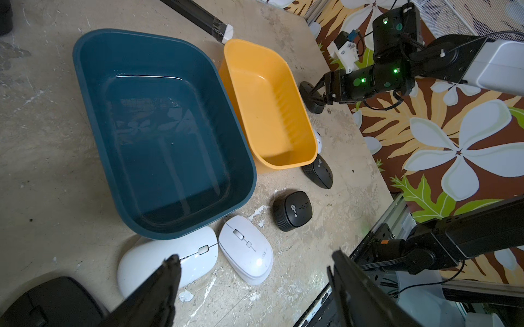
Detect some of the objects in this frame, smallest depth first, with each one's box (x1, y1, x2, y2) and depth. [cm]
- white computer mouse: [117, 226, 218, 298], 22.5 cm
- white computer mouse: [219, 216, 273, 285], 25.7 cm
- blue plastic bin: [73, 29, 256, 239], 27.0 cm
- black round object: [273, 191, 312, 231], 32.2 cm
- black computer mouse: [302, 154, 333, 189], 40.3 cm
- yellow plastic bin: [219, 39, 317, 173], 42.5 cm

